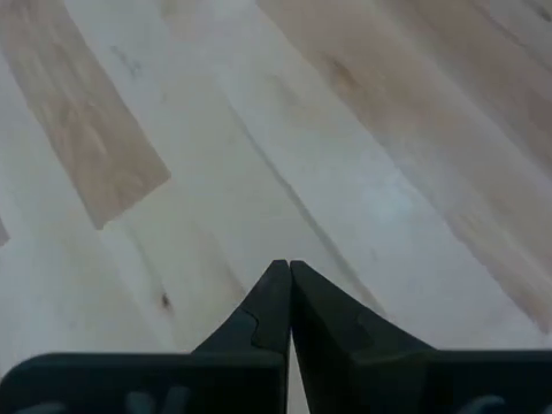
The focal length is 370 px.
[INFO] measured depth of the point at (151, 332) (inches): 7
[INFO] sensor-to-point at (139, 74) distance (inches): 8
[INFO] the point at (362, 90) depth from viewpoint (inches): 7
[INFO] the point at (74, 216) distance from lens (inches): 7
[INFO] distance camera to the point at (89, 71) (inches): 8
